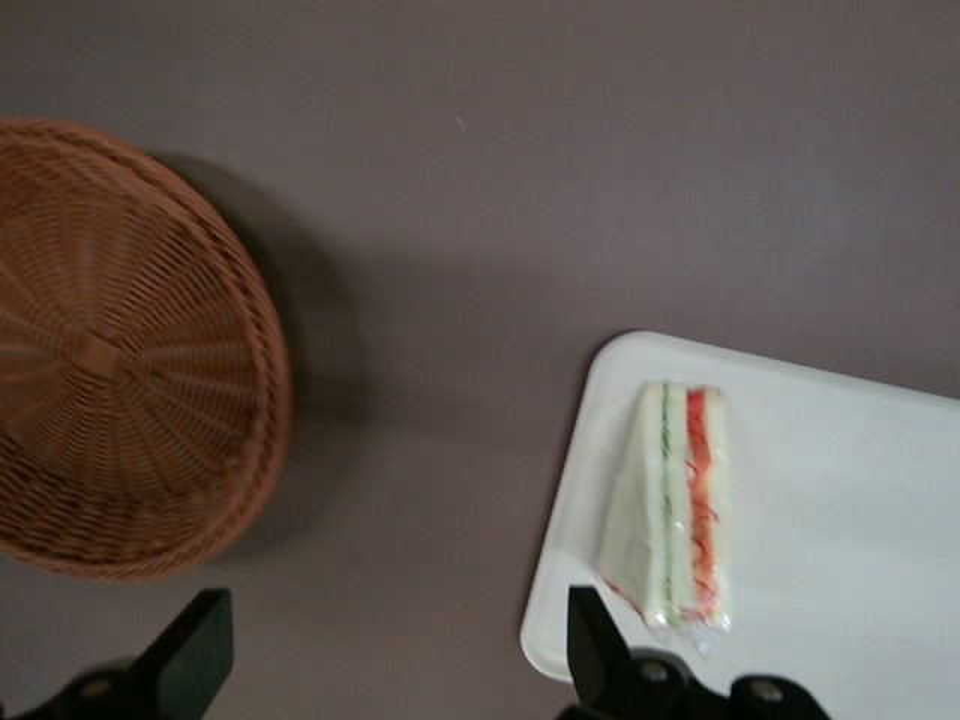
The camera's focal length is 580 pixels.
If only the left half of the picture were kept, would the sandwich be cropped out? Yes
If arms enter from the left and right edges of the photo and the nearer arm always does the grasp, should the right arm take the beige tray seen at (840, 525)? Yes
